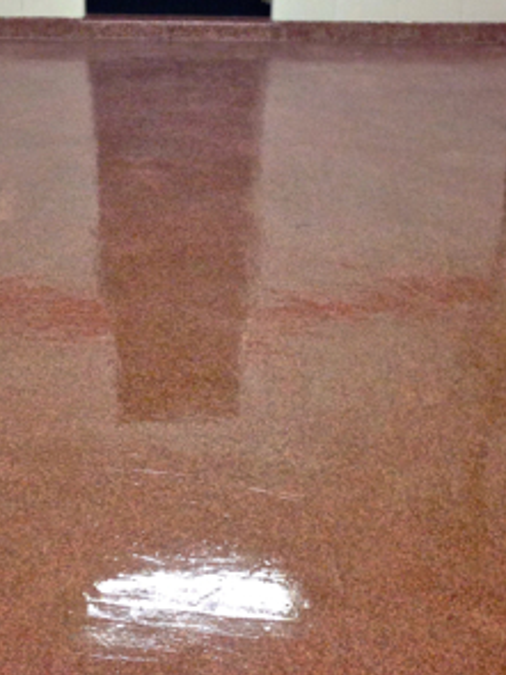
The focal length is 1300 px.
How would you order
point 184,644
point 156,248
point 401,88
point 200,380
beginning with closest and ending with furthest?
1. point 184,644
2. point 200,380
3. point 156,248
4. point 401,88

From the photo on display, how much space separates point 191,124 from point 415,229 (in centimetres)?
133

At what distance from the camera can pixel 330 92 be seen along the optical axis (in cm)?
578

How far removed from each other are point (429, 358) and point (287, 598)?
1.15m

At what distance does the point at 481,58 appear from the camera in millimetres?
6327

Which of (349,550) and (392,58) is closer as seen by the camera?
(349,550)

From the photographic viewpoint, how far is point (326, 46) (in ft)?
21.2

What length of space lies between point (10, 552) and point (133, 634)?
367 mm

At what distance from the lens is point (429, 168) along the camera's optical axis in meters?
4.92

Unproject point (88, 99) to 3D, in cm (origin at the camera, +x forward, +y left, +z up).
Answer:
(557, 71, 102)

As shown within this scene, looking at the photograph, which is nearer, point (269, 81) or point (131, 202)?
point (131, 202)

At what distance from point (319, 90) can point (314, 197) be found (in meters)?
1.34

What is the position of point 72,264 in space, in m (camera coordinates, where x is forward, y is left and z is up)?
(4.01, 0.56, 0.23)

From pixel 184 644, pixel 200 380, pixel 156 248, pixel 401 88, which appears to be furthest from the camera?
pixel 401 88

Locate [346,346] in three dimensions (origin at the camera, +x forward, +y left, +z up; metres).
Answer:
(3.56, -0.25, -0.03)

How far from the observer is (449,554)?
271 centimetres

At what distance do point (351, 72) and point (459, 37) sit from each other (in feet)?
2.49

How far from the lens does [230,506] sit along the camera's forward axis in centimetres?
282

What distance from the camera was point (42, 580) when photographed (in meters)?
2.56

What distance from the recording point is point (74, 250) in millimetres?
4109

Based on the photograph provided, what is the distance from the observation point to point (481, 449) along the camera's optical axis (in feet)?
10.1

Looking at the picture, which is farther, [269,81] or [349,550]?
[269,81]

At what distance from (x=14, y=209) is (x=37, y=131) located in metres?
0.85
